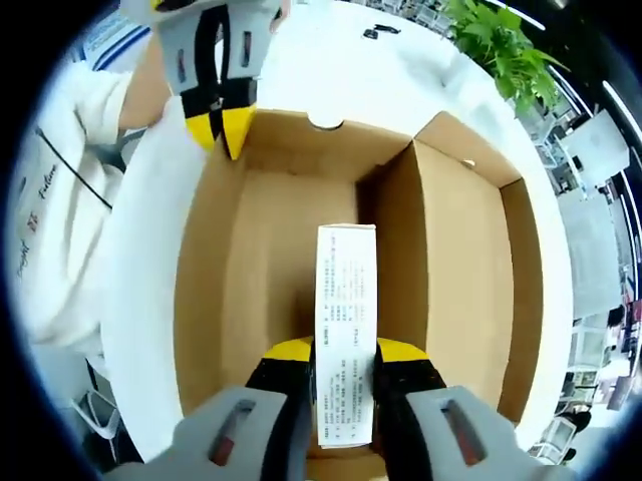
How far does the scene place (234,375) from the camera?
0.154 metres

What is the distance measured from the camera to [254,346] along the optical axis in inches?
6.54

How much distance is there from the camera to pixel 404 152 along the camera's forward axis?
16.5cm

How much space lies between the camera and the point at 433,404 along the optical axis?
0.046 meters

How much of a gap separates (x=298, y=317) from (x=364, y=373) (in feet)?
0.358

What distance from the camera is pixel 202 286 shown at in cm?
12.7

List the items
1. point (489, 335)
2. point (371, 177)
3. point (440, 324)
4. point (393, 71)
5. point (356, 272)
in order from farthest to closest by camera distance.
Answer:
1. point (393, 71)
2. point (371, 177)
3. point (489, 335)
4. point (440, 324)
5. point (356, 272)

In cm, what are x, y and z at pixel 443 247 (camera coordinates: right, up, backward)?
(7.4, -0.2, -13.4)

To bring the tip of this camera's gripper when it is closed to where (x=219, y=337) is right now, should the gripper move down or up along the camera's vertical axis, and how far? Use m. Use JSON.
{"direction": "down", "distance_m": 0.029}

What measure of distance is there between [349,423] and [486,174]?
0.247 m

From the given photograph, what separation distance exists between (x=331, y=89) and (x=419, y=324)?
0.344 m

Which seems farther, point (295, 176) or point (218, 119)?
point (295, 176)

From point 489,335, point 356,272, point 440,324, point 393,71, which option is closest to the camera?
point 356,272

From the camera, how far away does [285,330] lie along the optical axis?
6.94 inches

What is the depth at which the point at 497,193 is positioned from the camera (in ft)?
0.622

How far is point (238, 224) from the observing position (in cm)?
18.8

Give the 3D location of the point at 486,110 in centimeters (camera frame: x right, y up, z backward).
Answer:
(46.5, 42.0, -43.8)

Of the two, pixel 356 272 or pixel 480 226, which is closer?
pixel 356 272

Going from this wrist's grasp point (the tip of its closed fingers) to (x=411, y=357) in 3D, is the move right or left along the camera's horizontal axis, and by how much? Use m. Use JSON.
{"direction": "right", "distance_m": 0.021}

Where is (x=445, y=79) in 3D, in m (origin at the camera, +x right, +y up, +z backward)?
(0.294, 0.449, -0.385)

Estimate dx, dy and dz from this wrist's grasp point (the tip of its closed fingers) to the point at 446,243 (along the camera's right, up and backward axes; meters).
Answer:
(0.066, 0.056, -0.008)

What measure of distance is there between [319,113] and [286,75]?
0.399 ft

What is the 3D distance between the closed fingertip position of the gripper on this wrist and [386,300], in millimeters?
49

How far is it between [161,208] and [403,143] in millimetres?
258

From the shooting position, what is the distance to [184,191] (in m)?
0.185

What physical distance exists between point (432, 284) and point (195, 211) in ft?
0.515
